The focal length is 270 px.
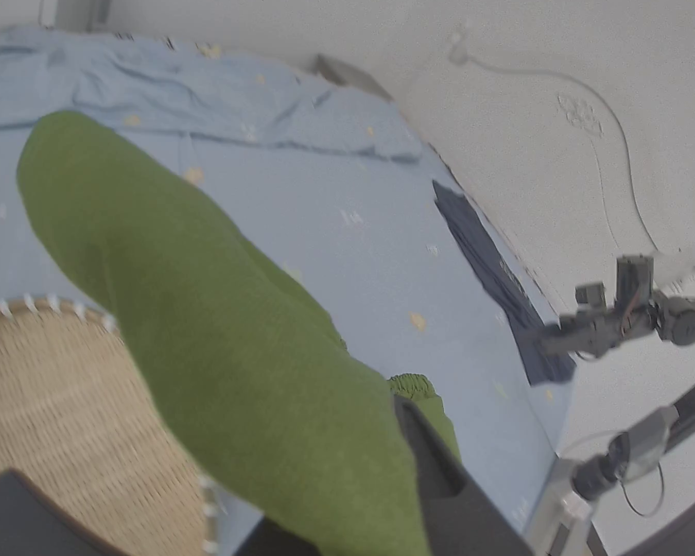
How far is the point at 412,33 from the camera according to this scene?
1.148 m

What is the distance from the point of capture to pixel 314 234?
465 millimetres

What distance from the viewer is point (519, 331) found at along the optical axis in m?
0.619

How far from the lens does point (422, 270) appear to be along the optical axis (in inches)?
22.24

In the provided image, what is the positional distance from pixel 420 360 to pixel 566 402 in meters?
0.541

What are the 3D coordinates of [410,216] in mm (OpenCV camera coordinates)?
(163, -160, 670)

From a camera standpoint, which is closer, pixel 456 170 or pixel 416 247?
pixel 416 247

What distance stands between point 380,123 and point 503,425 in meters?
0.882

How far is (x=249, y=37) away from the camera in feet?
3.360

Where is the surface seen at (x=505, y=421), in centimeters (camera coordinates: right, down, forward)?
(29.6, 28.5, 42.8)

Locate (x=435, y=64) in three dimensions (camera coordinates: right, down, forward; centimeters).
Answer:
(41.5, -106.6, 103.9)

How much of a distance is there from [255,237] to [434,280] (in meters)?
0.377

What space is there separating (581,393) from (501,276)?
2.079ft

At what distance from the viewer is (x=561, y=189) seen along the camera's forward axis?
2.508 feet

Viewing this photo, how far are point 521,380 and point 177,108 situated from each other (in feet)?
3.049

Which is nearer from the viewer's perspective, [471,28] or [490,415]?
[490,415]

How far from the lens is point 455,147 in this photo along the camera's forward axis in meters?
1.077

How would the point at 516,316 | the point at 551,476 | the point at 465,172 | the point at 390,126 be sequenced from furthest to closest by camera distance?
the point at 465,172
the point at 390,126
the point at 516,316
the point at 551,476

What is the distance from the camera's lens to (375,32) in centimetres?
121.9

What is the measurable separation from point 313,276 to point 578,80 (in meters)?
1.160

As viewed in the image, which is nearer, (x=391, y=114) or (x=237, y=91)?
(x=237, y=91)

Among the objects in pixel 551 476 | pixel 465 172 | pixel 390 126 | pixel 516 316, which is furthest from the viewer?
pixel 465 172

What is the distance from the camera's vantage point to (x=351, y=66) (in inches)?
54.47
